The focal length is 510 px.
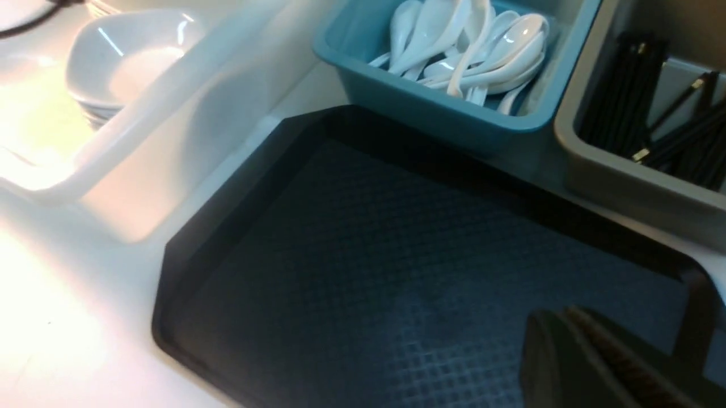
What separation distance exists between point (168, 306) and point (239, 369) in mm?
83

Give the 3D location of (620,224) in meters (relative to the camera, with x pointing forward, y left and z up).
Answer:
(0.470, -0.224, -0.010)

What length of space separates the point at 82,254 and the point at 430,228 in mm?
311

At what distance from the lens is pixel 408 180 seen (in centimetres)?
50.3

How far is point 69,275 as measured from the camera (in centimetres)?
44.5

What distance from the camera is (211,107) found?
444 mm

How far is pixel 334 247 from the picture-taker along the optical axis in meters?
0.463

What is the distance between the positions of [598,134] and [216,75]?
0.369 metres

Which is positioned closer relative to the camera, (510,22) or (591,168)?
(591,168)

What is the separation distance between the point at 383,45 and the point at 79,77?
0.313 meters

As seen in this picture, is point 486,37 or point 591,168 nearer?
point 591,168

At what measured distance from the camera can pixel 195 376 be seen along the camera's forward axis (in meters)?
0.403

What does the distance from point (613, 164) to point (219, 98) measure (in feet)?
1.097

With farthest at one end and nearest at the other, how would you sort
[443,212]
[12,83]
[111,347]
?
[12,83], [443,212], [111,347]

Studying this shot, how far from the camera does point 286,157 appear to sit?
501 millimetres

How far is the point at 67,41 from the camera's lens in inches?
23.44

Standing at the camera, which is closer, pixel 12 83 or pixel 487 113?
pixel 487 113

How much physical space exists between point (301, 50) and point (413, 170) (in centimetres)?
17.6

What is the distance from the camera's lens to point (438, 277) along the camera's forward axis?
449mm

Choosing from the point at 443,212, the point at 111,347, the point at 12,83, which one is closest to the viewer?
the point at 111,347

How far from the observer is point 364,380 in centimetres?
40.1

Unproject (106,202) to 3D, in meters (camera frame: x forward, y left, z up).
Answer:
(0.394, 0.203, 0.009)

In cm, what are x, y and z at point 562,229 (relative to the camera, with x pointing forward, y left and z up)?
(47.8, -17.5, -1.5)
